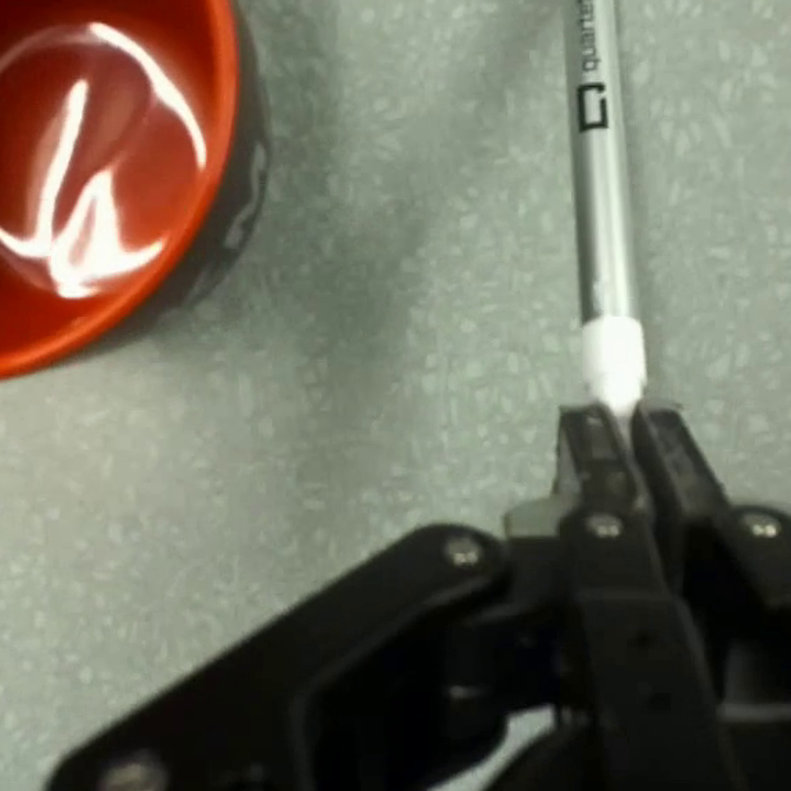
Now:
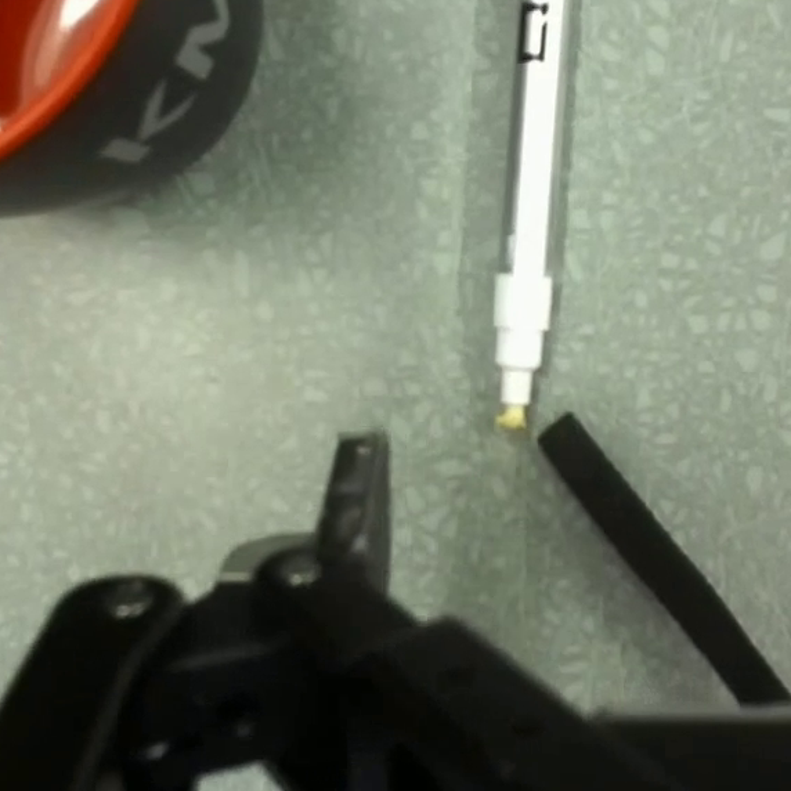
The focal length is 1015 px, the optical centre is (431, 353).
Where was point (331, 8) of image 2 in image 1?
[326, 156]
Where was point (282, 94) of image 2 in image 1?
[282, 232]
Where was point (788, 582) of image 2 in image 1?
hidden
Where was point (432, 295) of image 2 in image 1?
[419, 412]
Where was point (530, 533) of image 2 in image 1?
hidden
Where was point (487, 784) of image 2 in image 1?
on the gripper
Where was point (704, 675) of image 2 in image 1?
hidden
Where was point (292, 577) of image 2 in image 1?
on the gripper
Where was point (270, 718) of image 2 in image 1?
on the gripper
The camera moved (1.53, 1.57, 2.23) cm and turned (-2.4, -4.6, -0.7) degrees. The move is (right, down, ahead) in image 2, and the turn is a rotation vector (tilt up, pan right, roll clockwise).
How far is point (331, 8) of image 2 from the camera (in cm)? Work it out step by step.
Match in image 1: (326, 156)
Lens distortion: small
Without the rotation = (326, 156) rotated by (2.4, 4.6, 0.7) degrees = (410, 112)
Disparity in y = 112 − 8 = 104 px
Pixels from centre = 112 − 353 = -241 px
Depth = (focal length × move down − pixels from centre × move ahead) ÷ disparity = (1015 × 1.57 − (-241) × 2.23) ÷ 104 = (1593.55 − (-537.43)) ÷ 104 = 2130.98 ÷ 104 = 20.5 cm
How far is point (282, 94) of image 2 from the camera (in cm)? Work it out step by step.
Match in image 1: (282, 232)
Lens distortion: small
Without the rotation = (282, 232) rotated by (2.4, 4.6, 0.7) degrees = (366, 189)
Disparity in y = 189 − 94 = 95 px
Pixels from centre = 189 − 353 = -164 px
Depth = (focal length × move down − pixels from centre × move ahead) ÷ disparity = (1015 × 1.57 − (-164) × 2.23) ÷ 95 = (1593.55 − (-365.72)) ÷ 95 = 1959.27 ÷ 95 = 20.6 cm
